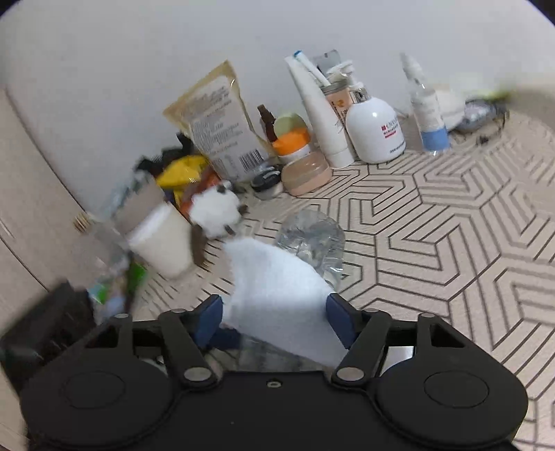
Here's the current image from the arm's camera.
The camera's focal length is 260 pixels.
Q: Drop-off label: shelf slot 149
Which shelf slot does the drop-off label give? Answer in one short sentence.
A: The label gives shelf slot 149.
Q: How far away from the viewer does the point at (307, 172) sit?
A: 34.0 cm
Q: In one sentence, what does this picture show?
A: A black gripper is at a soft-looking white item, with bottles, jars and other household things standing behind it on a surface patterned with dark lines.
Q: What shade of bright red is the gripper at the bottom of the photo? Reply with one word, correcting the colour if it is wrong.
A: Black
Q: Estimate the camera's range to the point at (427, 258).
A: 18.0 cm
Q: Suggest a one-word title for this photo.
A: Clutter
